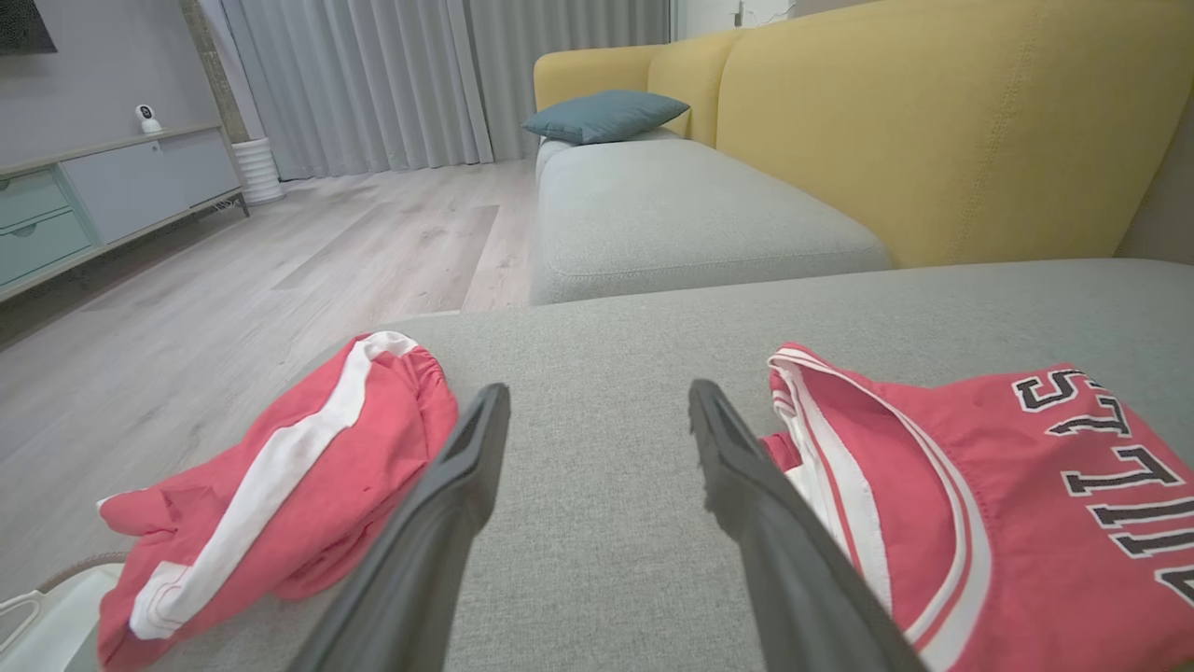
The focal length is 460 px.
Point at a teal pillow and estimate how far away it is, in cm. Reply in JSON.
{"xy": [602, 114], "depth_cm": 160.5}
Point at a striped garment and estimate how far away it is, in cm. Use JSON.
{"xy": [279, 494], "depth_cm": 21.9}
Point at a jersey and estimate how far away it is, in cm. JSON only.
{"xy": [978, 504], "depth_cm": 20.5}
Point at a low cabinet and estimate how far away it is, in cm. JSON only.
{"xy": [103, 195], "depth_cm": 166.6}
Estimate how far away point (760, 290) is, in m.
0.48
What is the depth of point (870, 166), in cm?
77.1
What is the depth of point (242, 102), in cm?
301.9
